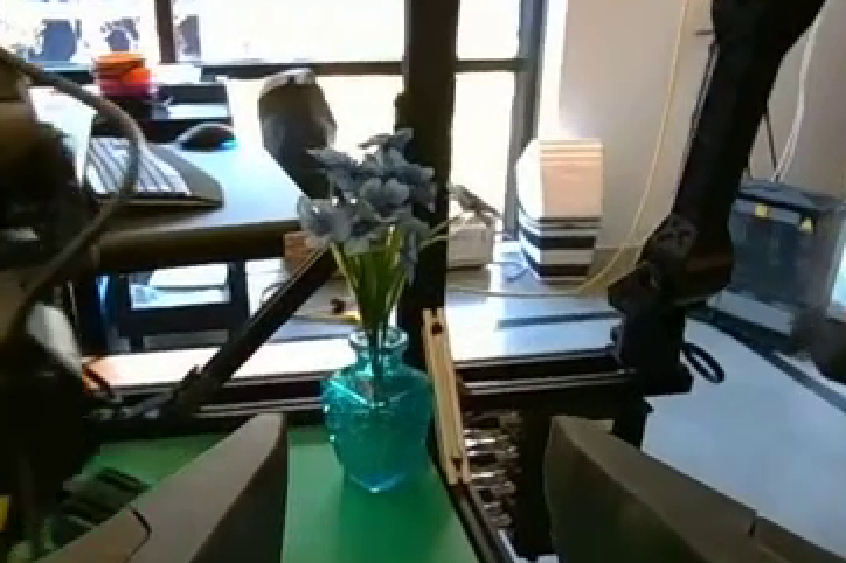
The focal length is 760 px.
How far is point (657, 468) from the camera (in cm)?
8.9
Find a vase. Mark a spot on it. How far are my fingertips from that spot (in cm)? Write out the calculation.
Where the fingertips would meet: at (420, 455), depth ≈ 11.0 cm
Vase: at (377, 393), depth ≈ 58.0 cm
Forward = object depth - fingertip depth = 58.0 - 11.0 = 47.0 cm
Right of the fingertips ≈ 1.1 cm
Down from the fingertips ≈ 3.5 cm
Distance = √(forward² + right² + down²) = √(47.0² + 1.1² + 3.5²) = 47.1 cm
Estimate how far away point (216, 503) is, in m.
0.08
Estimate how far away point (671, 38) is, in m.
3.26
